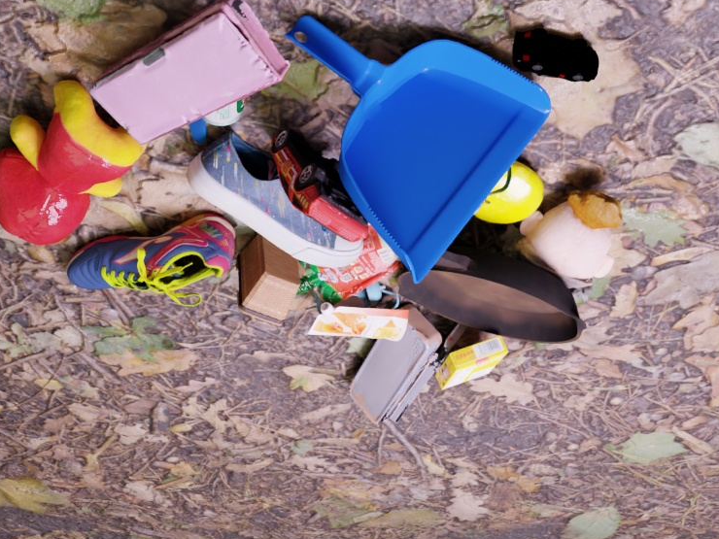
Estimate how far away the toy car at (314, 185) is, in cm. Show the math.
Opposite edges: (289, 129), (348, 240)
Real size ≈ 13.4 cm
Apparent size = √((348 − 289)² + (240 − 129)²) = 126 px
Focal length ≈ 890 px
Distance from the camera = focal length × real size ÷ apparent size = 890 × 13.4 ÷ 126 = 94.7 cm
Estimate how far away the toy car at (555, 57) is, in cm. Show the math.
Opposite edges: (512, 46), (598, 61)
Real size ≈ 8.9 cm
Apparent size = √((598 − 512)² + (61 − 46)²) = 87 px
Distance from the camera = focal length × real size ÷ apparent size = 890 × 8.9 ÷ 87 = 91.0 cm
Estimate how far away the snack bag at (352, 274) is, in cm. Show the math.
Opposite edges: (297, 292), (390, 248)
Real size ≈ 13.1 cm
Apparent size = √((390 − 297)² + (292 − 248)²) = 103 px
Distance from the camera = focal length × real size ÷ apparent size = 890 × 13.1 ÷ 103 = 113.2 cm
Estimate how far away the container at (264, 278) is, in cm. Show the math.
Opposite edges: (264, 238), (264, 320)
Real size ≈ 10.3 cm
Apparent size = 320 − 238 = 82 px
Distance from the camera = focal length × real size ÷ apparent size = 890 × 10.3 ÷ 82 = 111.8 cm
